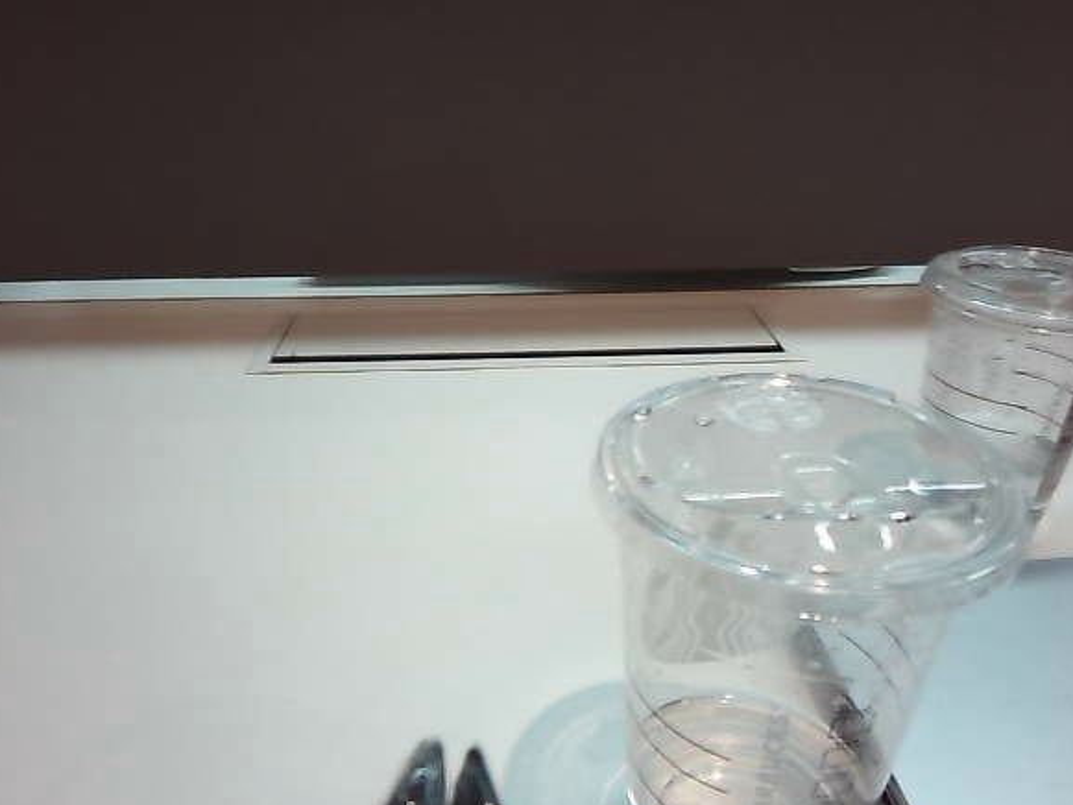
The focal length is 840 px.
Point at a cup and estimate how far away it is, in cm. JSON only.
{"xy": [1018, 364], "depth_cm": 36.0}
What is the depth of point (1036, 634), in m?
0.324
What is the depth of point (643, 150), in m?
0.646
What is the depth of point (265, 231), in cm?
67.6
